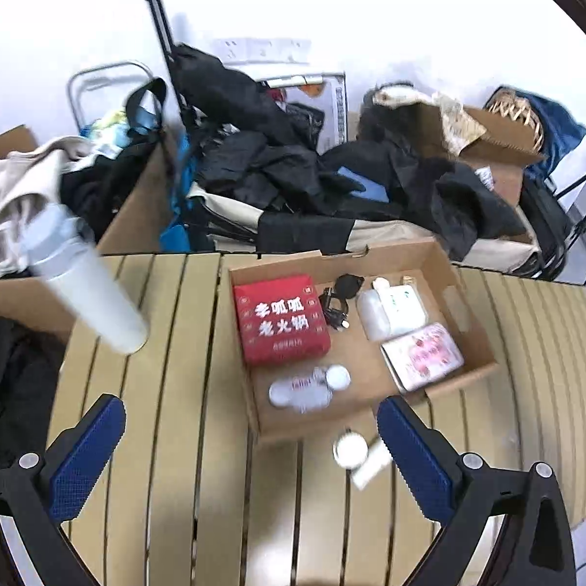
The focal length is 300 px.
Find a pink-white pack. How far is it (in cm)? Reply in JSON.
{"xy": [423, 355], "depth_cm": 33.8}
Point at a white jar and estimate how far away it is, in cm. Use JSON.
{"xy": [350, 449], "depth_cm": 29.7}
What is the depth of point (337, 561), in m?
0.243
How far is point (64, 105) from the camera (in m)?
0.646
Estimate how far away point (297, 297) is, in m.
0.374
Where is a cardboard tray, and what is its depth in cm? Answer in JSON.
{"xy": [366, 380], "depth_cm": 34.9}
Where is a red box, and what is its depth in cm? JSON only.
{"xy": [282, 319], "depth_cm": 36.3}
